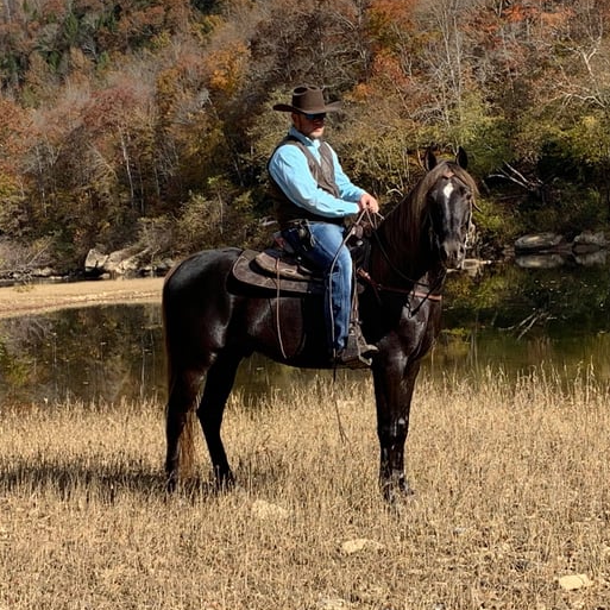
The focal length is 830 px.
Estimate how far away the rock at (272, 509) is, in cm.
690.2
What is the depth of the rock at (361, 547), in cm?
607.0
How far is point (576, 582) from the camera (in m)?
5.188
